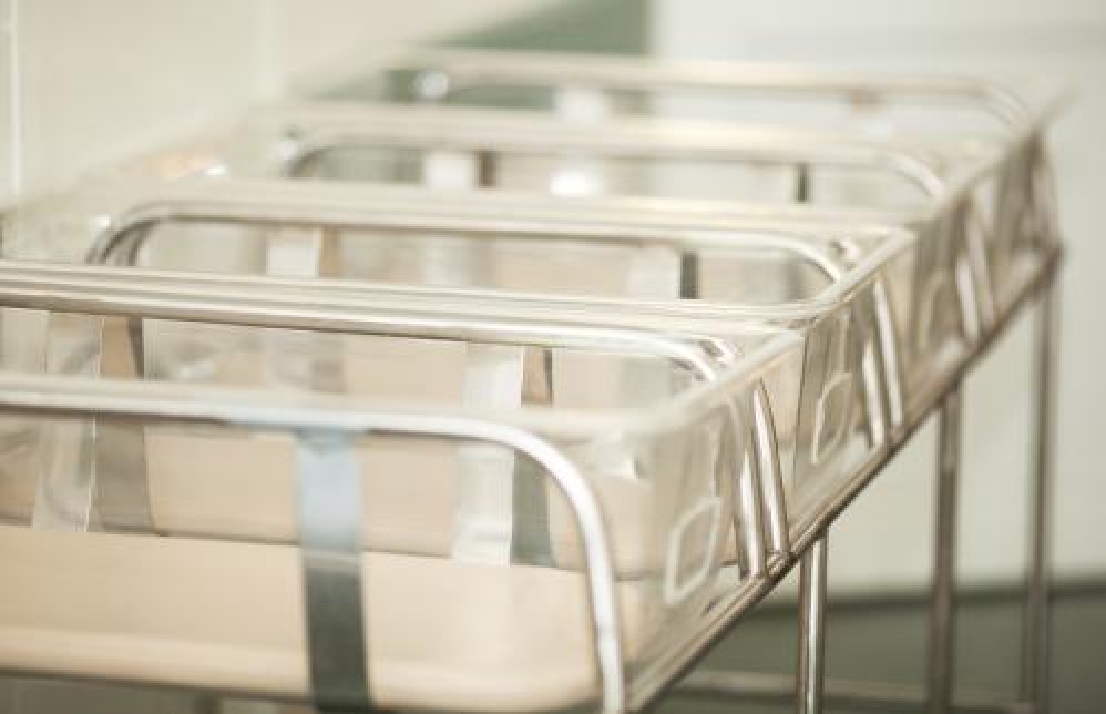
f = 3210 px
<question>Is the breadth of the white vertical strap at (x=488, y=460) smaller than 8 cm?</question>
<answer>Yes.</answer>
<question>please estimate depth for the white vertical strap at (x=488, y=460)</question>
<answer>269.9 cm.</answer>
